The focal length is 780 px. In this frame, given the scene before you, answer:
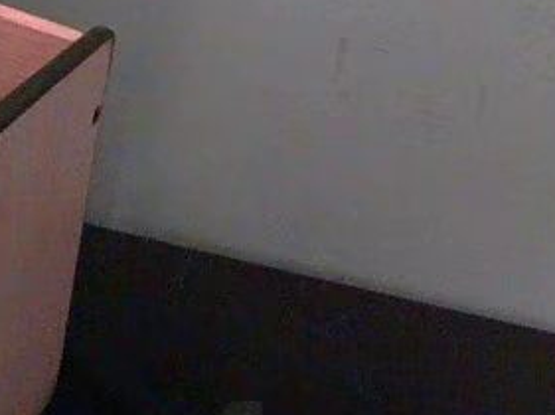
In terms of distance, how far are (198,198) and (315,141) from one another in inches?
2.42

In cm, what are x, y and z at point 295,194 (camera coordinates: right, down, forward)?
(0.9, -0.6, 35.7)

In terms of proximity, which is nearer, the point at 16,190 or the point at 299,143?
the point at 16,190

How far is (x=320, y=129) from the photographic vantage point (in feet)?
1.102

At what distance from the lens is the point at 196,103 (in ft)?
1.097

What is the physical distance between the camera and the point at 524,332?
377mm

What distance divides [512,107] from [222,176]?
0.131 m

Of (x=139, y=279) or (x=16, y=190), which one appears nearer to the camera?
(x=16, y=190)

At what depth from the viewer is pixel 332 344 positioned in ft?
1.108

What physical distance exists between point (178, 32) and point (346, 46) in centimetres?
6.7

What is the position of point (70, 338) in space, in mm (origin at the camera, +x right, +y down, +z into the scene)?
(-75, 48, 302)

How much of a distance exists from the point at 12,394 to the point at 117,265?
0.113m

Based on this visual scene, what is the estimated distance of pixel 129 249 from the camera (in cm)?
35.1

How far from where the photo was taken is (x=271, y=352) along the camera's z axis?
324mm

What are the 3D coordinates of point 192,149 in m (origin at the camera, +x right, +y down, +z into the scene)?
(-0.036, -0.026, 0.347)

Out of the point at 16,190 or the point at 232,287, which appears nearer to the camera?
the point at 16,190

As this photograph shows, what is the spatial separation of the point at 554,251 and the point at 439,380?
0.283 feet

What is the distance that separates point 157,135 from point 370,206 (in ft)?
0.327

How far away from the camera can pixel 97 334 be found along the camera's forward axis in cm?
30.7

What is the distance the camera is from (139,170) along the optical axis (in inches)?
14.01

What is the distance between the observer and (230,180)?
0.355m
